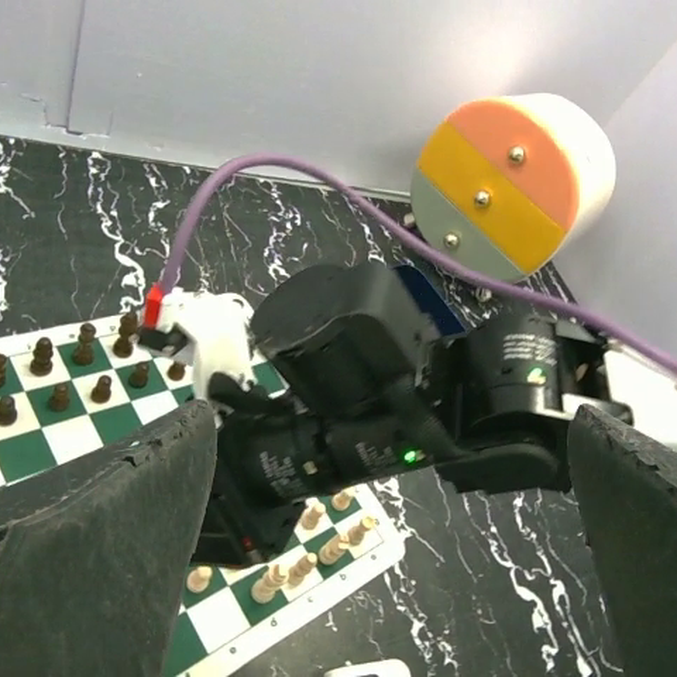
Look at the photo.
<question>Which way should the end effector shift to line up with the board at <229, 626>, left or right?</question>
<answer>left</answer>
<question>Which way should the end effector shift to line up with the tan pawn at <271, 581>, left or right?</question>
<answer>left</answer>
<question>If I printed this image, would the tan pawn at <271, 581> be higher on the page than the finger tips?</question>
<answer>no</answer>
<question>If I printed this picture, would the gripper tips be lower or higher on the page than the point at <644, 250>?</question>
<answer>lower</answer>
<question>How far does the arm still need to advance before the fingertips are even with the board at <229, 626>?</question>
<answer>4.9cm</answer>
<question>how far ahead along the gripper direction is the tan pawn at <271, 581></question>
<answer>8.5cm</answer>
